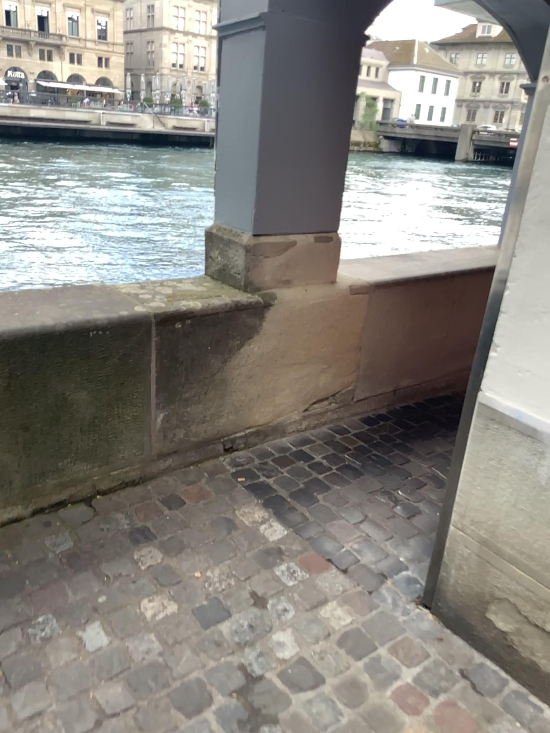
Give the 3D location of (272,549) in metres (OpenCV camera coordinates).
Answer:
(-0.01, 0.64, 2.01)

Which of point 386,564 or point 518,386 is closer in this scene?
point 518,386

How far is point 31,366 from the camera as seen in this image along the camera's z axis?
1.93 m

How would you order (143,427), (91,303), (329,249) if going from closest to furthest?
(91,303), (143,427), (329,249)

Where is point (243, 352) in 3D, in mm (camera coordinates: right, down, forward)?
(-123, -25, 2451)

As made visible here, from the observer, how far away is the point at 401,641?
1.69 m

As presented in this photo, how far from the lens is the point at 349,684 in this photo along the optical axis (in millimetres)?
1557

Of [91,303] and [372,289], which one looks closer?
[91,303]

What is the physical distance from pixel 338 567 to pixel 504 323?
96cm

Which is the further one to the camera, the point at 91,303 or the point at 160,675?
the point at 91,303

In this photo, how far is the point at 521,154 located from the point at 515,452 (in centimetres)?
70

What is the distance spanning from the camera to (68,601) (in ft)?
5.74

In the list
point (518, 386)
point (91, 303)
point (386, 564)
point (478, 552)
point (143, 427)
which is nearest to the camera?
point (518, 386)

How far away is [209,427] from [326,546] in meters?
0.72

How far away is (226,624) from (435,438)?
1.48 m

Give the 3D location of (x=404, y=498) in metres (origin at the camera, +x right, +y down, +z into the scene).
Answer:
(0.50, 0.54, 2.34)

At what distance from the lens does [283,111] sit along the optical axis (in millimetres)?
2271

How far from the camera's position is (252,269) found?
2.42m

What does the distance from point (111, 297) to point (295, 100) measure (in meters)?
1.01

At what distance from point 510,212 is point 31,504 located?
5.83 feet

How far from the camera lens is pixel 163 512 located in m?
2.15

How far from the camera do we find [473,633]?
1.69m

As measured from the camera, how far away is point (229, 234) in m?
2.44
